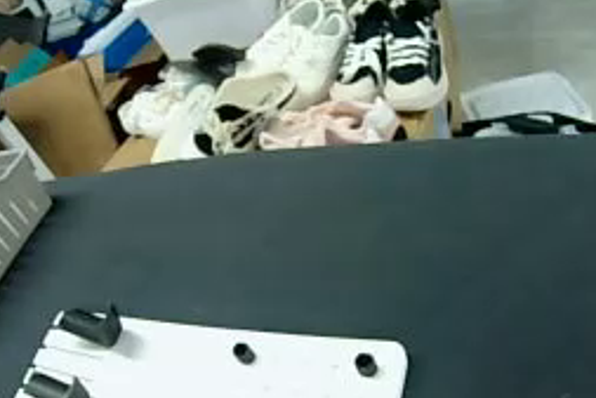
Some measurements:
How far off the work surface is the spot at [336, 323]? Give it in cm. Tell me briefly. It's 0.0 centimeters up.
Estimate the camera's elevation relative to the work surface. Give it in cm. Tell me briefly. It's 26.6 centimeters up.
